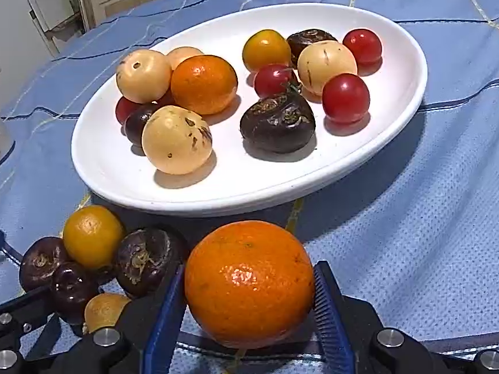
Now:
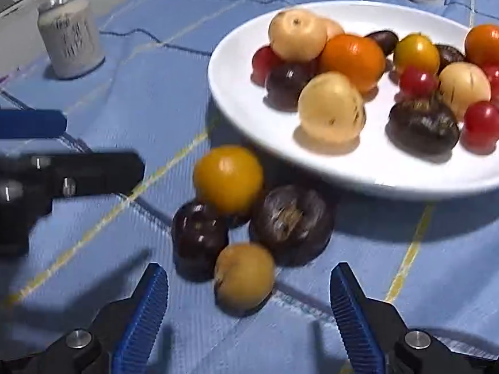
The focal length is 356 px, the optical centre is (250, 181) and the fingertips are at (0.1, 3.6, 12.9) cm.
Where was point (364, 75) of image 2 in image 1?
[213, 92]
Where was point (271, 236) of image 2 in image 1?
[128, 281]
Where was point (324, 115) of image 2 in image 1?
[162, 151]
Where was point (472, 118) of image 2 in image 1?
[328, 97]
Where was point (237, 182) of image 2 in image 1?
[95, 238]
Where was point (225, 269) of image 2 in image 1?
[88, 321]
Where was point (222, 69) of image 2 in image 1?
[85, 132]
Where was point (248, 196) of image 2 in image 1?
[107, 248]
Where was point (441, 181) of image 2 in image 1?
[298, 176]
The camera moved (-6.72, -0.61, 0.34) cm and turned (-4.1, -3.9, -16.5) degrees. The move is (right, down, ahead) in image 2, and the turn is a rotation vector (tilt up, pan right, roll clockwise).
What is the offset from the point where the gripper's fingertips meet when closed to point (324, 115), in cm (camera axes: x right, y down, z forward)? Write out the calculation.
Match in image 1: (162, 151)
Lens distortion: small
Without the rotation = (162, 151) rotated by (4.1, 3.9, 16.5) degrees = (202, 106)
Disparity in x = 202 - 324 = -122 px
Pixels from centre = 202 - 250 = -48 px
Depth = (focal length * move right - pixels from centre * move ahead) / disparity = (356 * (-6.72) - (-48) * 0.34) / (-122) = (-2392.32 - (-16.32)) / (-122) = -2376 / (-122) = 19.5 cm
Right of the camera = (x - centre x) * depth / focal length = (324 - 250) * 19.5 / 356 = 4.1 cm
Down from the camera = (y - centre y) * depth / focal length = (115 - 181) * 19.5 / 356 = -3.6 cm
From the fingertips = (right, down, depth) - fingertips = (4.1, -3.6, 19.5) - (0.1, 3.6, 12.9) = (4.0, -7.2, 6.6) cm
If I closed now, would that point be between the fingertips? no
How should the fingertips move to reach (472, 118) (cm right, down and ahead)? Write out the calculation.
Match in image 1: (328, 97)
Lens distortion: too large to triangulate
Depth ~ 19.0 cm
Right of the camera ~ 14.0 cm
Down from the camera ~ -4.0 cm
From the fingertips = (right, down, depth) - fingertips = (14.0, -4.0, 19.0) - (0.1, 3.6, 12.9) = (13.9, -7.6, 6.1) cm
If I closed now, would that point be between the fingertips? no
